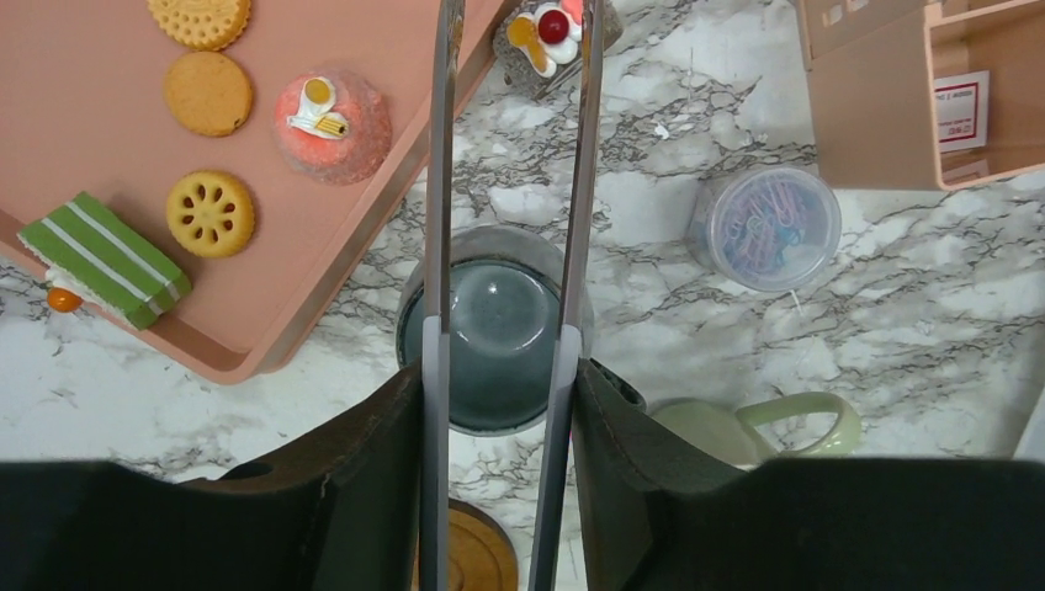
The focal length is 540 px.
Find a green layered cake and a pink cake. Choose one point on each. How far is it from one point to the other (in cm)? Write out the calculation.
Green layered cake: pixel (102, 261), depth ≈ 25.6 cm
Pink cake: pixel (339, 159), depth ≈ 25.1 cm
Offset across the image ≈ 12.6 cm
Depth offset = 25.6 − 25.1 = 0.5 cm
Straight-line distance = √(offset across the image² + depth offset²) = √(12.6² + 0.5²) = 12.6 cm
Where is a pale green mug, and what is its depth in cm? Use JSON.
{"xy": [716, 430], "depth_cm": 27.4}
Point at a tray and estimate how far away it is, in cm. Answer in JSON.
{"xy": [96, 140], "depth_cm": 27.7}
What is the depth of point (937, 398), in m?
0.317
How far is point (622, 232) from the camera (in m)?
0.300
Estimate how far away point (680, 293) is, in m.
0.307
